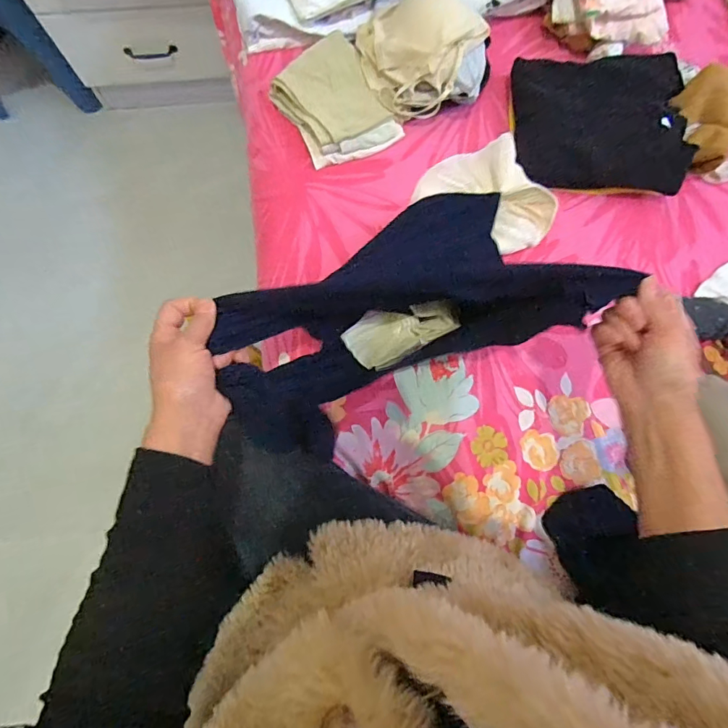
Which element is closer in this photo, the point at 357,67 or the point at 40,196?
the point at 357,67

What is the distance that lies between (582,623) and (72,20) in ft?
4.370

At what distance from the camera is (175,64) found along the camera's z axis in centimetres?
105.7

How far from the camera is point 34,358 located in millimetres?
1005

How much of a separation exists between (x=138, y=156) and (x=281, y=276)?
2.467 feet

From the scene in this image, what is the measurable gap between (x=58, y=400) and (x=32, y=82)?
2.767ft

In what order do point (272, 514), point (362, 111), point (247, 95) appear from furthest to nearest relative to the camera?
point (247, 95)
point (362, 111)
point (272, 514)

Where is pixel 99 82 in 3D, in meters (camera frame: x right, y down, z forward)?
(-0.644, -0.686, 1.080)

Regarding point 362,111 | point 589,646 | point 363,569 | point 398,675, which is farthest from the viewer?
point 362,111

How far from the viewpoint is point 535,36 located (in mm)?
706

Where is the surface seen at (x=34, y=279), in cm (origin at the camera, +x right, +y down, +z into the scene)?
(-75.8, -19.4, 102.0)

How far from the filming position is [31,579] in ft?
3.038

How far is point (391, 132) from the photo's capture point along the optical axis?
0.641 metres

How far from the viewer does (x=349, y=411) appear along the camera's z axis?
1.903ft

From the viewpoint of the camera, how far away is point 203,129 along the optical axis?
1.113 metres

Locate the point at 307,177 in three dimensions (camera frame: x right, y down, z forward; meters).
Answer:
(-0.085, -0.278, 0.662)

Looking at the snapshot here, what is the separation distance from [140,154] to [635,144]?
1067 millimetres

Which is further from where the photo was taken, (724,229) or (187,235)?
(187,235)

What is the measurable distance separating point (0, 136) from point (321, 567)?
1356 millimetres

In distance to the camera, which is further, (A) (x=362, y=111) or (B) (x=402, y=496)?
(A) (x=362, y=111)

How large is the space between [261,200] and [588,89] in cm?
50.2

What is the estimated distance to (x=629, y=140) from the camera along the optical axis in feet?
2.081

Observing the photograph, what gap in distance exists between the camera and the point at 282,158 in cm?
67.3
